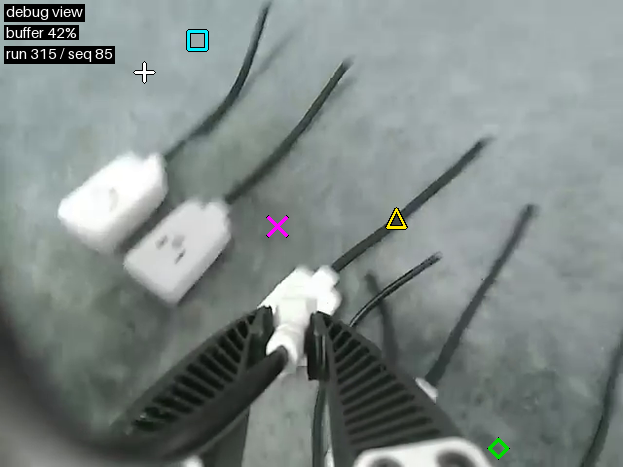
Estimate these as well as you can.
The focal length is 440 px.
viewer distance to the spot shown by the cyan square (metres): 0.304
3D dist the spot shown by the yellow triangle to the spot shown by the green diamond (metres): 0.127
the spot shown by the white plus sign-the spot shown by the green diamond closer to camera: spot shown by the green diamond
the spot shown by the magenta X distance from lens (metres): 0.251
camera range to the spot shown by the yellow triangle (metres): 0.254
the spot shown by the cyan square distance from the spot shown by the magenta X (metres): 0.152
